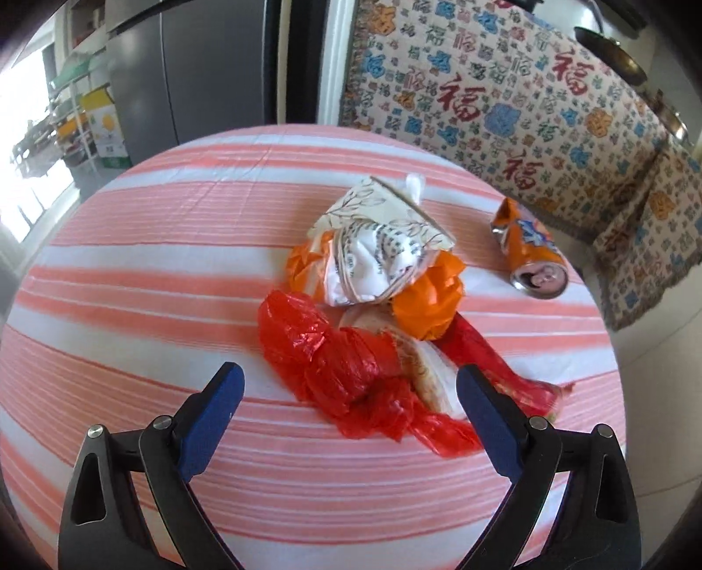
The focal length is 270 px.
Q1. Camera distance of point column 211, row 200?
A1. 206 millimeters

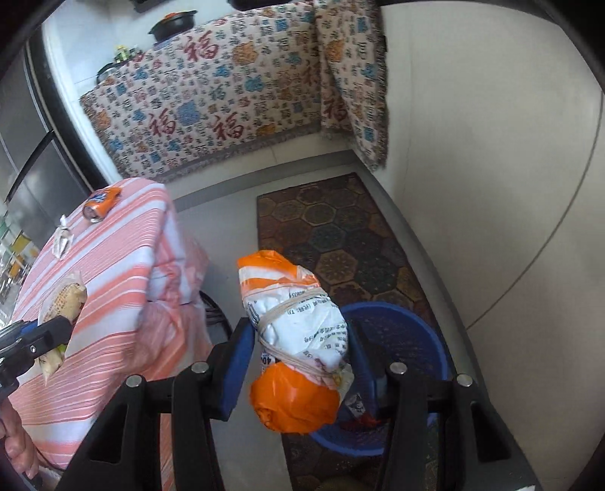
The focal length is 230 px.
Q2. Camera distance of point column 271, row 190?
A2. 1009 millimeters

